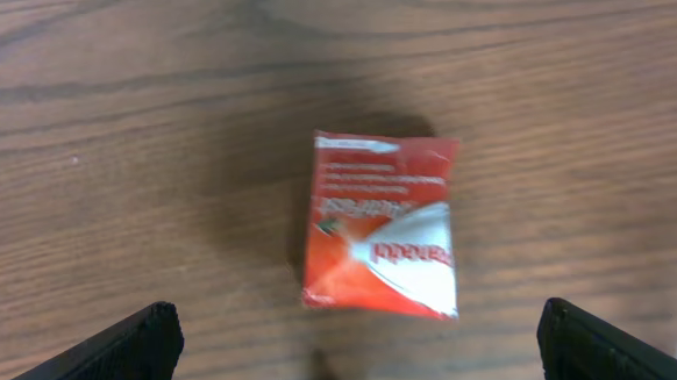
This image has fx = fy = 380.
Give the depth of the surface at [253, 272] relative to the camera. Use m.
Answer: Around 0.210 meters.
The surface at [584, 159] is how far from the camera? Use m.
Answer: Around 0.210 meters.
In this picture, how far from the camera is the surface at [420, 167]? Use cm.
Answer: Around 17.7 centimeters.
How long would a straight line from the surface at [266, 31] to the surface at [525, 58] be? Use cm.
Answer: Around 16.0 centimeters.
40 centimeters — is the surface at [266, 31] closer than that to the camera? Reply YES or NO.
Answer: YES.
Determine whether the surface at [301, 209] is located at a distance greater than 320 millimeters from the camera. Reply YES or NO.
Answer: NO.
